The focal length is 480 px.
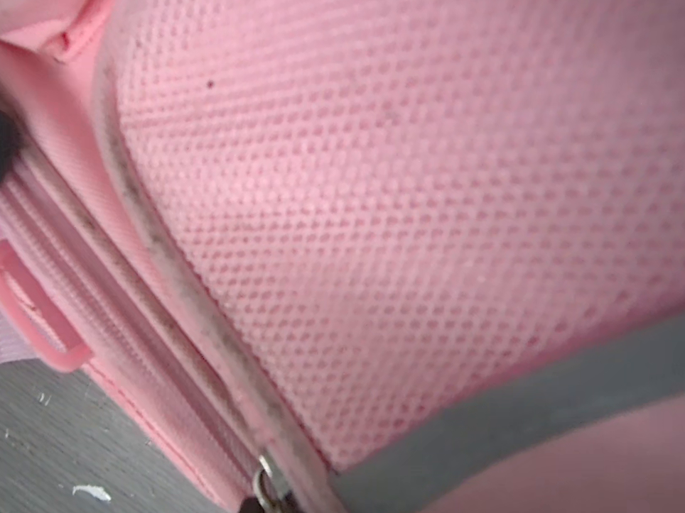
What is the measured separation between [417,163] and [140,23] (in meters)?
0.05

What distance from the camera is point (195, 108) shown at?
7.3 centimetres

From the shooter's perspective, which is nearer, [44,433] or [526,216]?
[526,216]

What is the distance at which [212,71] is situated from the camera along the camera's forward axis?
2.79 inches

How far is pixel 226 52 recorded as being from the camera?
7.0cm

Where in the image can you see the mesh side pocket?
(511,113)

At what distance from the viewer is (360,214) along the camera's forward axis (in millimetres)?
68

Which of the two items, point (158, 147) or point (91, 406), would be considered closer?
point (158, 147)

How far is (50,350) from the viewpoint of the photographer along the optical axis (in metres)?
0.10

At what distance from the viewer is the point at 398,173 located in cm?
6.6

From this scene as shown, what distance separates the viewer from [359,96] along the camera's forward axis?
0.07 metres

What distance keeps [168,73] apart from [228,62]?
0.01m

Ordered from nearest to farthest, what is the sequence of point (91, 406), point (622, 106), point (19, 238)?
point (622, 106) → point (19, 238) → point (91, 406)

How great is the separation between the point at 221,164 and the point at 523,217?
0.04 meters

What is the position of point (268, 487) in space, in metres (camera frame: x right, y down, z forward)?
(-0.015, 0.043, 0.094)

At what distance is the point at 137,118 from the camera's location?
79 millimetres

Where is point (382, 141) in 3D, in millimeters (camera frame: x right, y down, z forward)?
(5, -15, 66)
